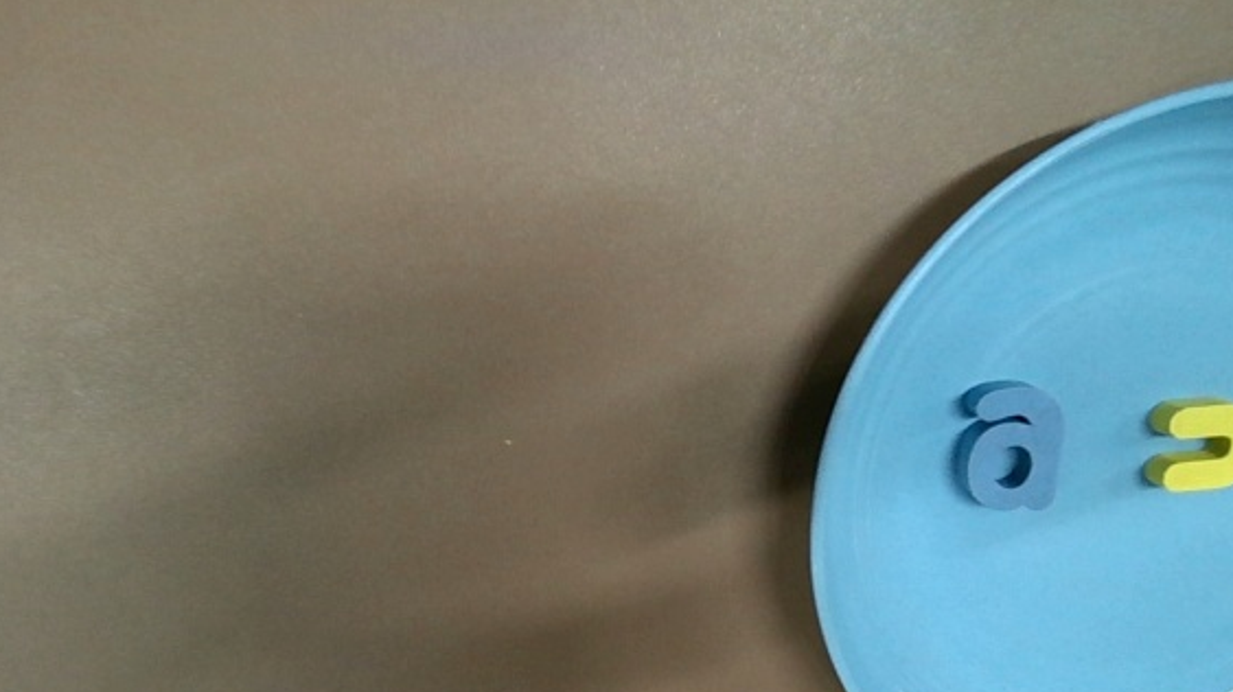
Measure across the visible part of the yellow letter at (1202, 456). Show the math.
Physical size ≈ 2.4 cm
Edge pixels: (1202, 399), (1202, 491)
Size in the image = 491 - 399 = 92 px
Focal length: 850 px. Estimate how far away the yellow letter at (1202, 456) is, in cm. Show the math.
Distance = focal length * physical size / size in the image = 850 * 2.4 / 92 = 22.2 cm
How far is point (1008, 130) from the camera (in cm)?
20.2
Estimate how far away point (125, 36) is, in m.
0.192
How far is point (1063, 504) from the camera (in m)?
0.227
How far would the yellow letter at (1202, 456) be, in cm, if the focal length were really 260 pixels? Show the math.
Distance = focal length * physical size / size in the image = 260 * 2.4 / 92 = 6.8 cm
